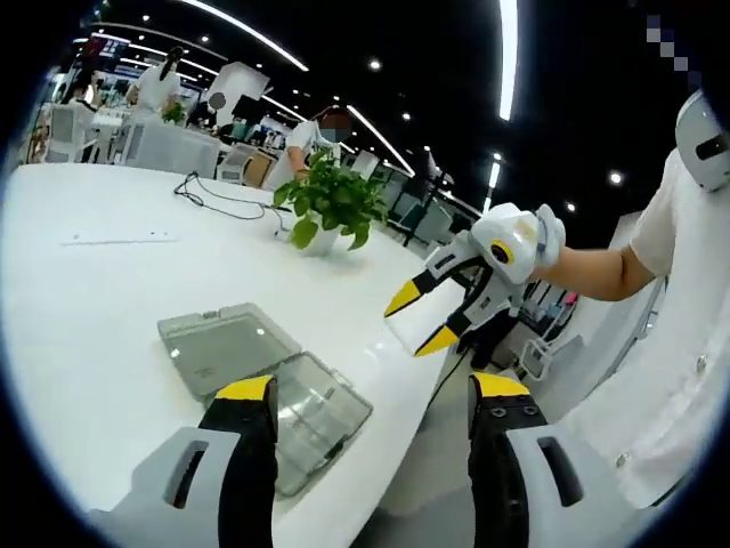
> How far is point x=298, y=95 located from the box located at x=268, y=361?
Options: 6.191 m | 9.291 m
6.191 m
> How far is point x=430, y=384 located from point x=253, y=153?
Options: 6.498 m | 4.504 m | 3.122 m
3.122 m
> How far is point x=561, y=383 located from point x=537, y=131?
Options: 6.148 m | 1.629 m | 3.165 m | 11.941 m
3.165 m
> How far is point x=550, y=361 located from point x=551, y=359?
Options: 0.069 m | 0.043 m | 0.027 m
0.069 m
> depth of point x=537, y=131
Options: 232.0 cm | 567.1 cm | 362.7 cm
232.0 cm
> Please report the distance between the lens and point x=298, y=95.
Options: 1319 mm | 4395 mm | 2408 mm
4395 mm
